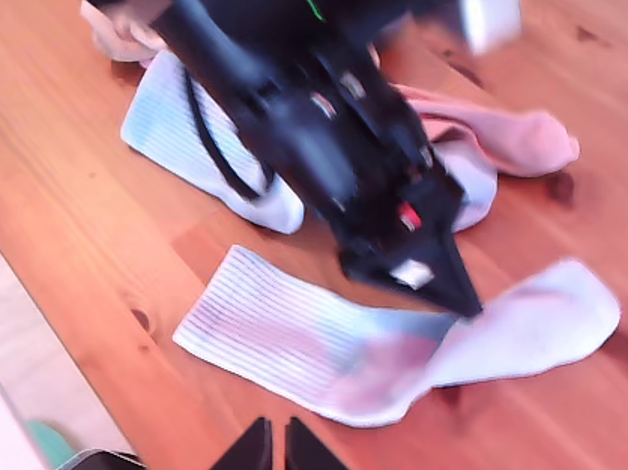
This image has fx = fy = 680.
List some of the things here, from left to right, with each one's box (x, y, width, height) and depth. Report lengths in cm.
- white sock: [122, 51, 181, 182]; 44.6 cm
- white sock: [174, 246, 446, 180]; 37.0 cm
- pink sock: [395, 86, 185, 91]; 39.4 cm

